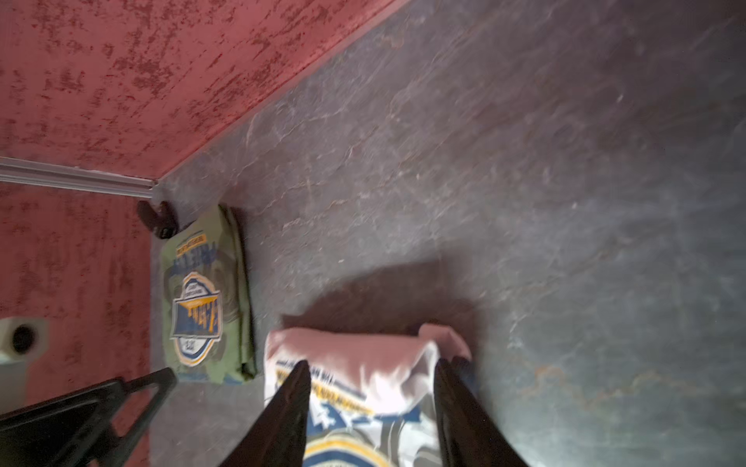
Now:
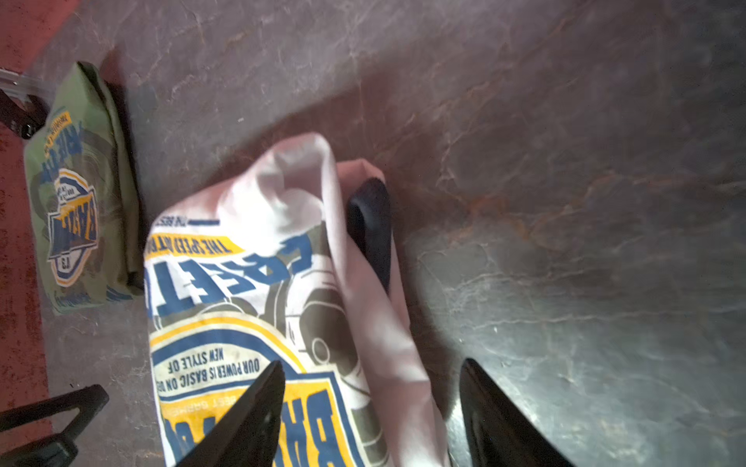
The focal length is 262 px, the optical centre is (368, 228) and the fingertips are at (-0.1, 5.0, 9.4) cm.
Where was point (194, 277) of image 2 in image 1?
[329, 412]
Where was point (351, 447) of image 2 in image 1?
out of view
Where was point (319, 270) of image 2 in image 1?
[428, 431]
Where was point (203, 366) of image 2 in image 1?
out of view
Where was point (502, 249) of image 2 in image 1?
[566, 412]
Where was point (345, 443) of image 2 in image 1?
out of view
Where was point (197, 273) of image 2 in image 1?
[331, 410]
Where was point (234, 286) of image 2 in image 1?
[355, 420]
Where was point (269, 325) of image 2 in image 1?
[384, 458]
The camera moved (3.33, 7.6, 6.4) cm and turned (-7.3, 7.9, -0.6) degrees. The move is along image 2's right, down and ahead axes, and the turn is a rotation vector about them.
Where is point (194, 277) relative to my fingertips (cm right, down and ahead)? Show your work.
Match in image 1: (329, 412)
Lens distortion: small
Corrected for the turn = (329, 412) rotated by (7.3, -7.9, 0.6) degrees = (294, 370)
Shift in x = 294 - 194 = 100 px
Pixels from centre = 294 - 368 = -74 px
Depth = (focal length × move right - pixels from centre × move ahead) / shift = (262 × 3.33 - (-74) × 6.4) / 100 = (872.46 - (-473.6)) / 100 = 1346.06 / 100 = 13.5 cm
Right of the camera = (x - centre x) × depth / focal length = (194 - 368) × 13.5 / 262 = -9.0 cm
Down from the camera = (y - centre y) × depth / focal length = (277 - 228) × 13.5 / 262 = 2.5 cm
Offset = (right, down, depth) - fingertips = (-9.0, 2.5, 13.5) - (-0.1, 5.0, 9.4) = (-8.9, -2.5, 4.1) cm
Between the fingers? no
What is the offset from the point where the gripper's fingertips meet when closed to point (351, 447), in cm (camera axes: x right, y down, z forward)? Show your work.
Match in image 1: out of view, so can't triangulate
Depth ≈ 10.7 cm
Right of the camera ≈ -0.7 cm
Down from the camera ≈ 8.4 cm
Offset = (right, down, depth) - fingertips = (-0.7, 8.4, 10.7) - (-0.1, 5.0, 9.4) = (-0.6, 3.4, 1.3) cm
Between the fingers? no
